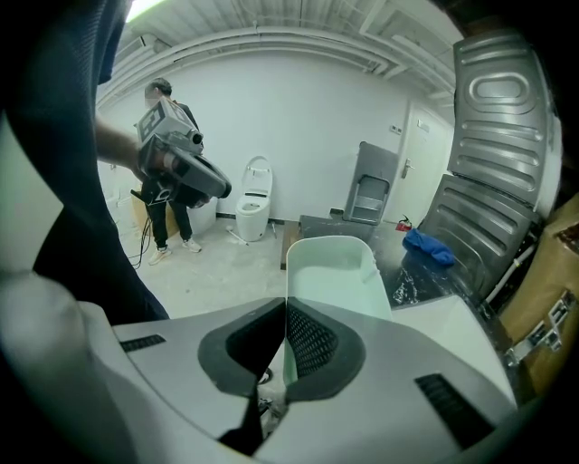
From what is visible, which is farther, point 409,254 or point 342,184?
point 342,184

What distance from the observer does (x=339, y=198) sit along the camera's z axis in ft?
6.68

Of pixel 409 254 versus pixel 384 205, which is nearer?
pixel 409 254

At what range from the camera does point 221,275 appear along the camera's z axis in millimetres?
1211

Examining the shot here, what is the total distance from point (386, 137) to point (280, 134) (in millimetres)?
1587

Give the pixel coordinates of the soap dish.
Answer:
(335, 267)

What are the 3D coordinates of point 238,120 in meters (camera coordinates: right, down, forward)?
(-0.695, -1.511, 1.521)

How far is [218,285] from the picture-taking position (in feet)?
3.61

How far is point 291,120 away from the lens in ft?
5.08

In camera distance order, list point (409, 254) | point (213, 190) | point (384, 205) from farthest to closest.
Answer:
point (384, 205) → point (409, 254) → point (213, 190)

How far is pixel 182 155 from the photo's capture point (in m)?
0.15

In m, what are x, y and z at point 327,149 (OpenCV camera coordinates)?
(0.540, -1.114, 1.710)

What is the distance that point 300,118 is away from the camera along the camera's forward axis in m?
1.53

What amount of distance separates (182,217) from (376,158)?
2534 mm

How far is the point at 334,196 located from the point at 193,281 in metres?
2.10

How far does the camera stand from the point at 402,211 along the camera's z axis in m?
2.14

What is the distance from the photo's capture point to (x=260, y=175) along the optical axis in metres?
1.81

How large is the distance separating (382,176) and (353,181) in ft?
1.57
